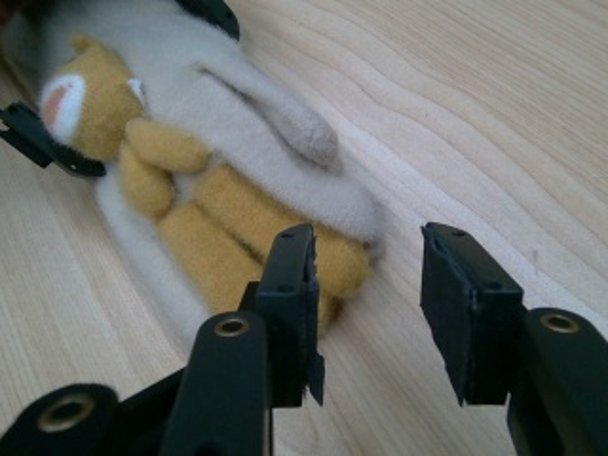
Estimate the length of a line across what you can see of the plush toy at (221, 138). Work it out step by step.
True span ≈ 8.7 cm
Edges: (105, 212), (291, 95)
Span in the image = √((291 − 105)² + (212 − 95)²) = 220 px
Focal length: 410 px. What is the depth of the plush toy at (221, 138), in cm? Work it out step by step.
Distance from the camera = focal length × true span ÷ span in the image = 410 × 8.7 ÷ 220 = 16.2 cm
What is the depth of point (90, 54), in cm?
15.2
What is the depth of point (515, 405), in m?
0.072
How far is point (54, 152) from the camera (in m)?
0.164
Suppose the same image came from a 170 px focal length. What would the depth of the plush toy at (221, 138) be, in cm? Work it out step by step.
Distance from the camera = focal length × true span ÷ span in the image = 170 × 8.7 ÷ 220 = 6.7 cm
